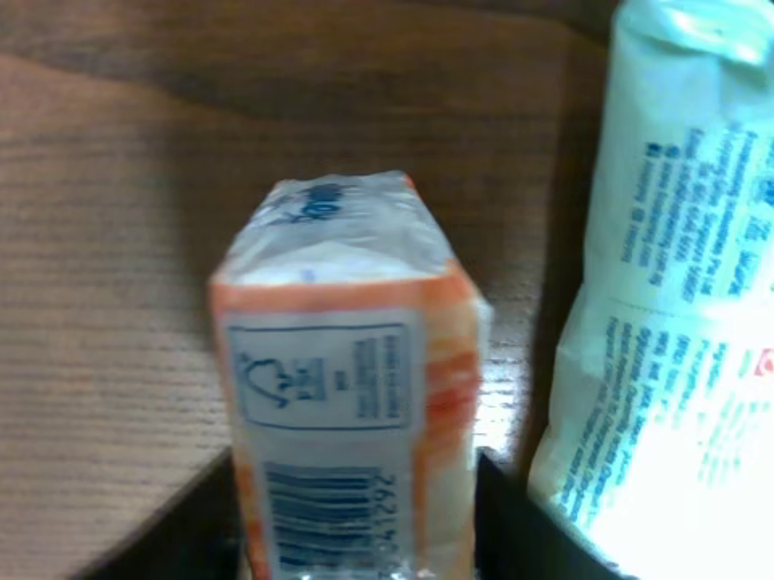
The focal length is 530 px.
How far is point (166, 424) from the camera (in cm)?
11.6
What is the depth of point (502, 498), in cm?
7.4
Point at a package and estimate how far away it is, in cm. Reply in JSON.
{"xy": [353, 314], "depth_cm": 4.5}
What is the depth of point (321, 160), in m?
0.093
